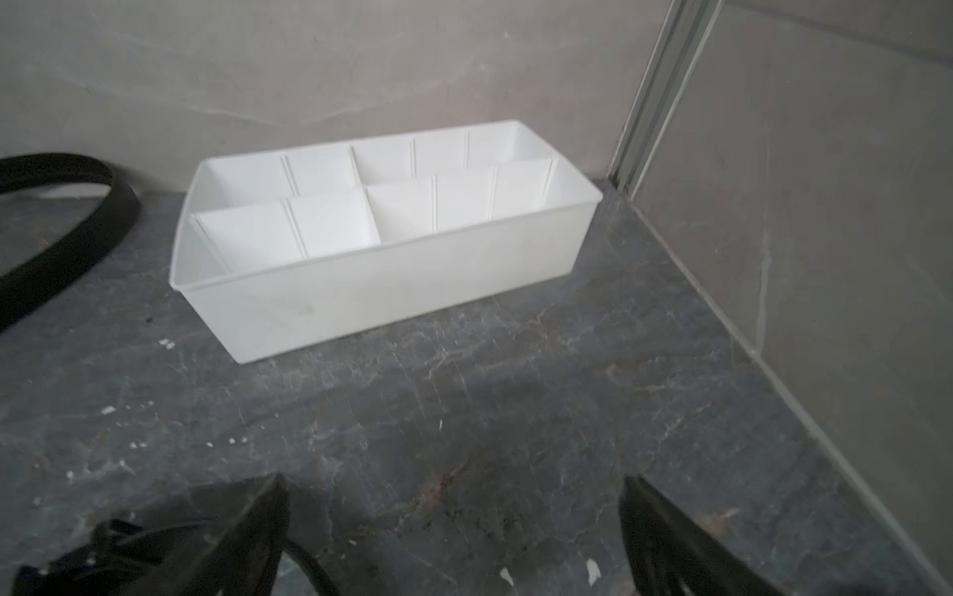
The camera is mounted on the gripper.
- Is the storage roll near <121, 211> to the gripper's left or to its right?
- Left, as far as I can tell.
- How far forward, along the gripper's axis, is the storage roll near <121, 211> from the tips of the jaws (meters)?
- Around 0.265 meters forward.
